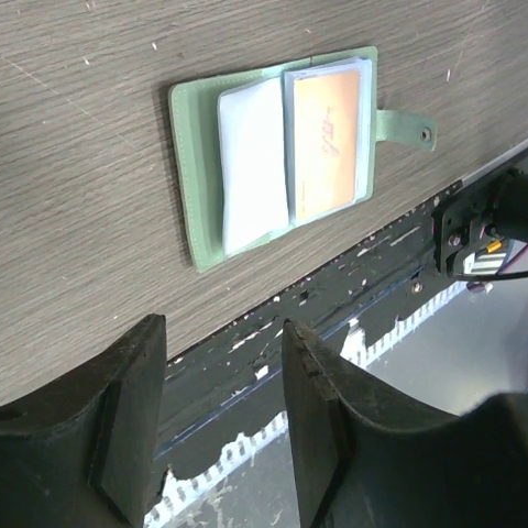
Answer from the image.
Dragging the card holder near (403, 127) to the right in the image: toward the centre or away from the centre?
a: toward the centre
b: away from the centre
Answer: b: away from the centre
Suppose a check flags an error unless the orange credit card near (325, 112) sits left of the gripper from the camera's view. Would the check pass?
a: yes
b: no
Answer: b: no
